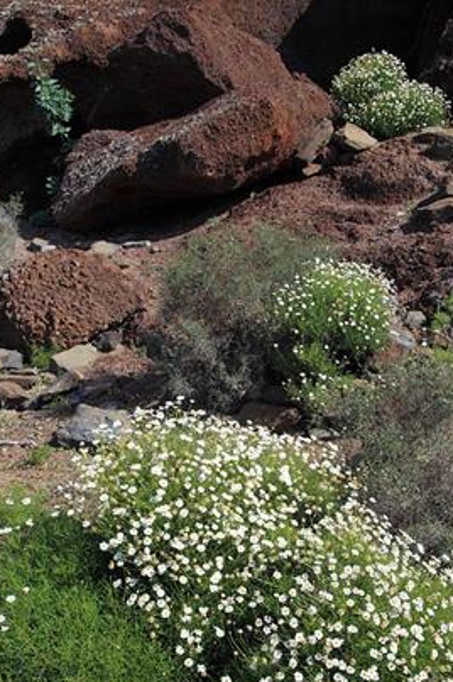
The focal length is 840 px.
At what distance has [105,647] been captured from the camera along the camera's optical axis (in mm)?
3425

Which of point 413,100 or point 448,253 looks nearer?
point 448,253

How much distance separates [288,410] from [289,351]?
0.51 m

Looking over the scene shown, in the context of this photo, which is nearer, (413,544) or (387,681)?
(387,681)

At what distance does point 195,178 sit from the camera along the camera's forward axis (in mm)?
8715

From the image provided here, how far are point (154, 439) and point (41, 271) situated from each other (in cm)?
333

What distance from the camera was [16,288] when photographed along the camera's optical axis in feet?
23.7

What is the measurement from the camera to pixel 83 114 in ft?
36.1

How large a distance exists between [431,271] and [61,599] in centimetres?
464

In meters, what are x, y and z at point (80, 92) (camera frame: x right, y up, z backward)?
(-1.89, 3.22, -10.96)

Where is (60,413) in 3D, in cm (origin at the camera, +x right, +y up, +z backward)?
(-121, -53, -615)

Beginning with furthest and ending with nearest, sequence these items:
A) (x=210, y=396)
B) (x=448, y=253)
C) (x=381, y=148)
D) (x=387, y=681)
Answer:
1. (x=381, y=148)
2. (x=448, y=253)
3. (x=210, y=396)
4. (x=387, y=681)

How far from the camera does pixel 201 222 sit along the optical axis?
9289mm

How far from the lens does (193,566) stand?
365 centimetres

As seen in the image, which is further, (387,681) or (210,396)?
(210,396)

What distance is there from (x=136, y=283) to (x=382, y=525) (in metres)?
4.19

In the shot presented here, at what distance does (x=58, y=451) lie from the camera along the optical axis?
5524mm

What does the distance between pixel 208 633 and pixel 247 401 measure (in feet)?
8.41

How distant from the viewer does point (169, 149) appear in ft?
28.5

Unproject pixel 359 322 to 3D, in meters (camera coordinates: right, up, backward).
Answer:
(0.92, 0.13, -5.79)

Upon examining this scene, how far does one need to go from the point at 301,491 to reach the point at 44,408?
276cm

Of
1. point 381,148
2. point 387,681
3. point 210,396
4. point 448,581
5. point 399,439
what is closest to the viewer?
point 387,681

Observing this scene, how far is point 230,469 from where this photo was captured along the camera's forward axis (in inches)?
159
